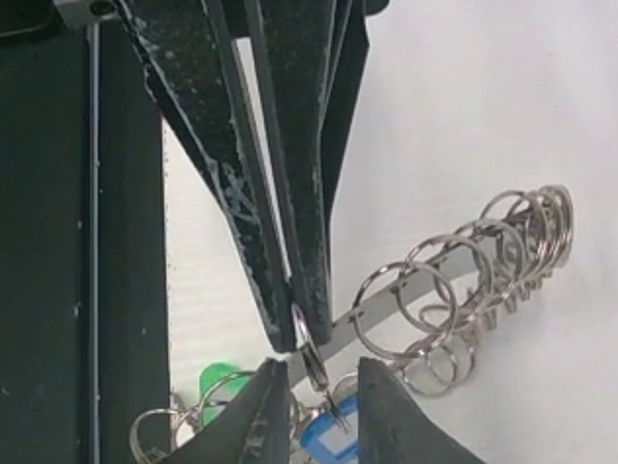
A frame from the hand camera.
Okay, the spot at (599, 419) versus the spot at (257, 237): which one's closer to the camera?
The spot at (257, 237) is closer.

checking depth order, the spot at (288, 18) or the spot at (407, 341) nearer the camera?
Should be the spot at (288, 18).

How much distance lies between the spot at (599, 419) and the spot at (288, 18), point to point? Use millimetres.
It comes to 210 millimetres.

Between the spot at (407, 341) and the spot at (257, 237), what's the distance? Use millimetres.
Estimated: 158 millimetres.

